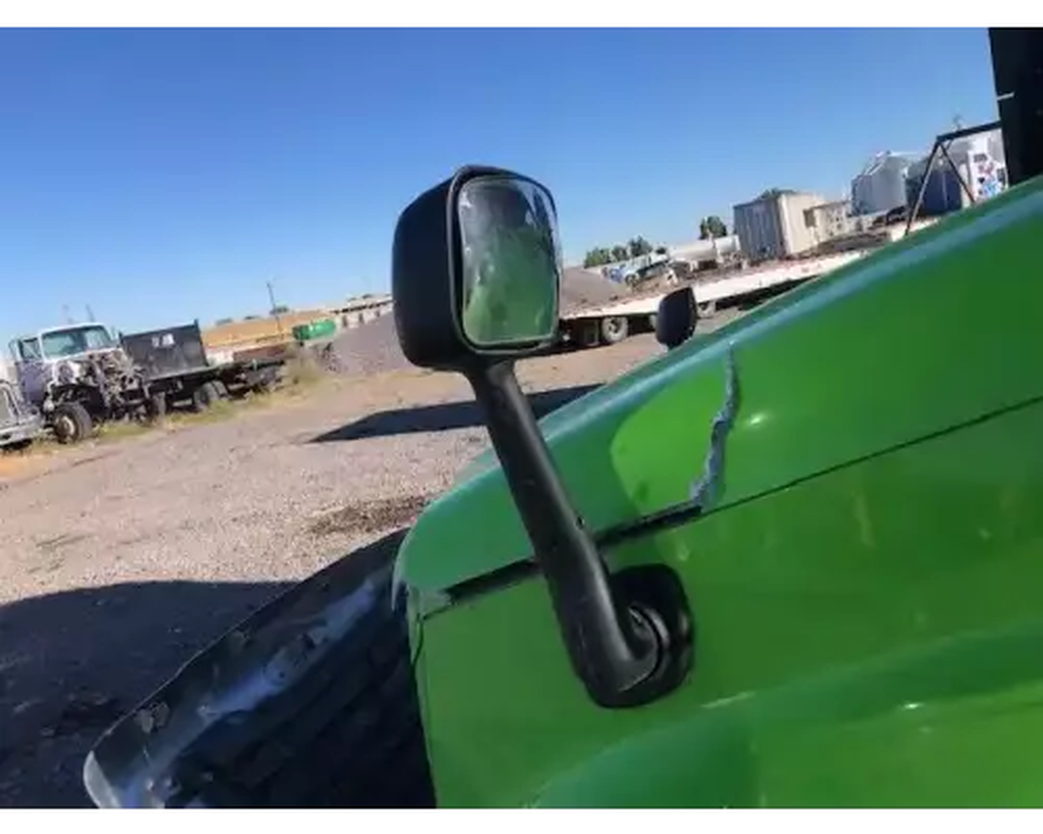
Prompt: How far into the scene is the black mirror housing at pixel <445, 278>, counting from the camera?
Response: 177 centimeters.

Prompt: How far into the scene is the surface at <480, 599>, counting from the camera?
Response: 214 centimeters.

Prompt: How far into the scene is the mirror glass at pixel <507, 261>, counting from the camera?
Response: 184 centimeters.

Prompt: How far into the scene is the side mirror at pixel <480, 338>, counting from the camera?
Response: 180 centimeters.

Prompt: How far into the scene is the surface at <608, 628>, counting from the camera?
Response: 187 centimeters.

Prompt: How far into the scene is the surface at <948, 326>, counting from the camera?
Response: 192 centimeters.

